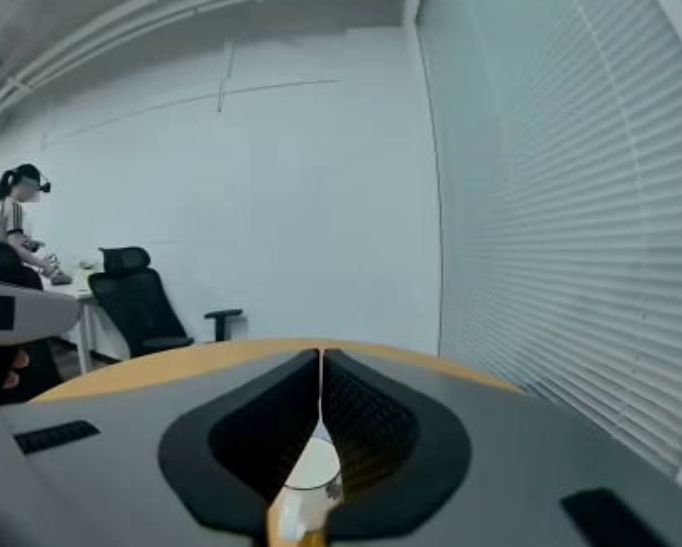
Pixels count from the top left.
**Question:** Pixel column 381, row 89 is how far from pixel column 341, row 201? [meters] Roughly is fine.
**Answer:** about 0.82 m

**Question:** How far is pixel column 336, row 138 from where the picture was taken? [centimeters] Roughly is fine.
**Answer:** about 141 cm

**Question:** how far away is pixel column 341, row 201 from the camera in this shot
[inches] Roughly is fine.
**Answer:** about 56 in

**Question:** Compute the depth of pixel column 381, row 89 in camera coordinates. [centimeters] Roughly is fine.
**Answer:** about 137 cm

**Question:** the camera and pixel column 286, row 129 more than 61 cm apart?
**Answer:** yes

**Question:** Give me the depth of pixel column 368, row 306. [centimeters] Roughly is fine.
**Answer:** about 148 cm

